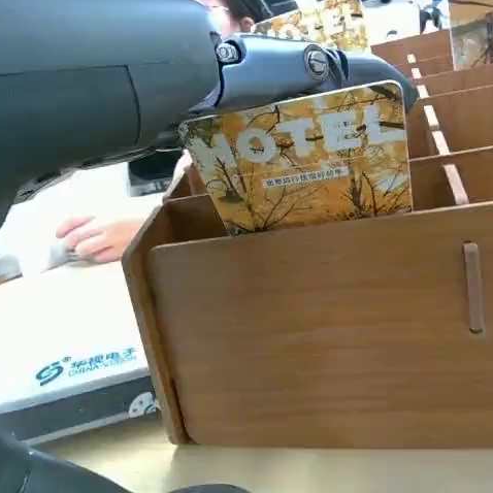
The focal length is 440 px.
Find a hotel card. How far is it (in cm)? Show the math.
Location: (301, 159)
Edge pixels: (199, 174), (407, 145)
Apparent size = sqrt((407 - 199)**2 + (174 - 145)**2) = 210 px
Physical size ~ 5.7 cm
Depth = focal length * physical size / apparent size = 440 * 5.7 / 210 = 11.9 cm
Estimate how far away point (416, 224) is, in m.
0.116
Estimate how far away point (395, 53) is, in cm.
24.2
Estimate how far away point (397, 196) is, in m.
0.119
